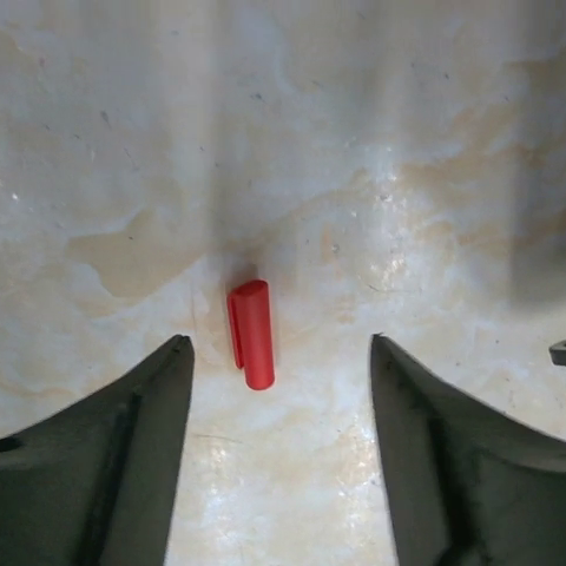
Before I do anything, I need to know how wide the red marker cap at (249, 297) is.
0.6 inches
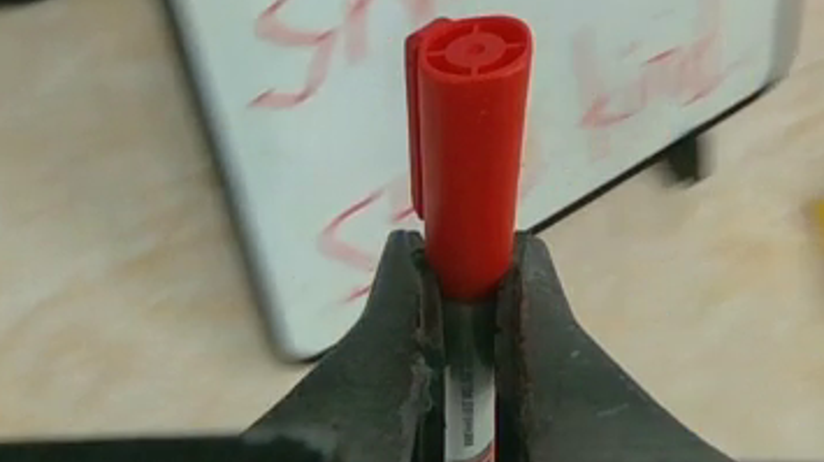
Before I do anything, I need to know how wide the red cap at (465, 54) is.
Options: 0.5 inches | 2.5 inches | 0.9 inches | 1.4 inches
0.5 inches
